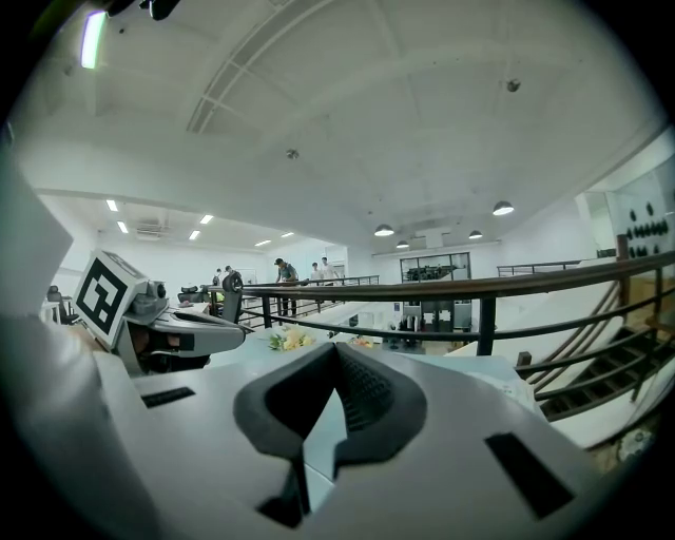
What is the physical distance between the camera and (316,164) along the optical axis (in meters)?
2.716

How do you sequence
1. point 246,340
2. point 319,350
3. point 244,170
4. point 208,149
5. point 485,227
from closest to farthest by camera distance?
1. point 319,350
2. point 246,340
3. point 208,149
4. point 244,170
5. point 485,227

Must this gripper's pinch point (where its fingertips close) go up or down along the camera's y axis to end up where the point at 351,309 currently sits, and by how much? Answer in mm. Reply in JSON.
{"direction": "down", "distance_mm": 1261}

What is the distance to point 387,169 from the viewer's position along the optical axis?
9.716 ft

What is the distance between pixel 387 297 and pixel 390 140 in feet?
9.535

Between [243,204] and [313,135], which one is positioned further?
[243,204]

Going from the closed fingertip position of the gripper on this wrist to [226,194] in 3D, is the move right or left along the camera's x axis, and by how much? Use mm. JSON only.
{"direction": "left", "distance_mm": 1792}

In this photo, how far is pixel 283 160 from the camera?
2.536m

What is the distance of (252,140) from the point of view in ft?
6.586

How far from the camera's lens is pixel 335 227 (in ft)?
14.327

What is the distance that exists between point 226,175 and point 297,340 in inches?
110.01

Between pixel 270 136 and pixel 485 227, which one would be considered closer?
pixel 270 136

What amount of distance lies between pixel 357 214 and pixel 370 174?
163.6 centimetres

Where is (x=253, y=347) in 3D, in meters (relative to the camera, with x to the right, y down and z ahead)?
(-0.398, 0.379, 0.647)

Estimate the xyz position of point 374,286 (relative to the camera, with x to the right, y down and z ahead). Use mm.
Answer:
(170, 92, 734)

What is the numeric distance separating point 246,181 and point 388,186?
305.8cm

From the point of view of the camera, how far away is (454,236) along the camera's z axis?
4897 mm

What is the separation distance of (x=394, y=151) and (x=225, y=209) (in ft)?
10.279

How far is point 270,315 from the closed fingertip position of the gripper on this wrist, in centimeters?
126.0

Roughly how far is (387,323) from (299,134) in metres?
6.860

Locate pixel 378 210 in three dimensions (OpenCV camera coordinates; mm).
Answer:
(1173, -1682, 4524)

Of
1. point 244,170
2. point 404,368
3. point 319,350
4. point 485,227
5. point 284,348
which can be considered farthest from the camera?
point 485,227

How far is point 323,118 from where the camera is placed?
1839 millimetres

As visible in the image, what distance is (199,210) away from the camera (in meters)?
1.818

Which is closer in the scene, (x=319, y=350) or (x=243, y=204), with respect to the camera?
(x=319, y=350)

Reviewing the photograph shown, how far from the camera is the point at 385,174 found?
3119 millimetres

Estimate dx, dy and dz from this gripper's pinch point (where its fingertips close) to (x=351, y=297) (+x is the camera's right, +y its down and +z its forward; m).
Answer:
(0.072, 0.104, 0.681)
